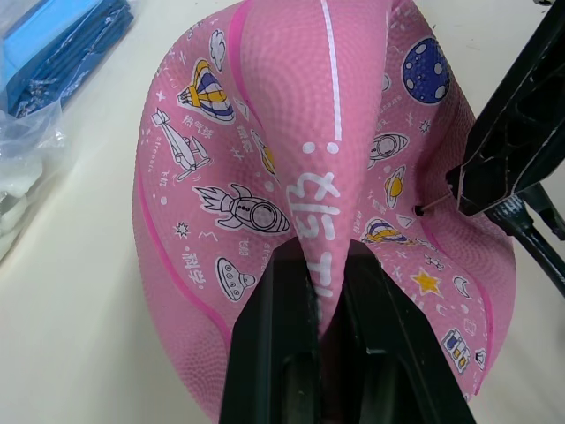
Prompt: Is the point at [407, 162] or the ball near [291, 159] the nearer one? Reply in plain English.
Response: Of the point at [407, 162] and the ball near [291, 159], nearest the camera position is the ball near [291, 159].

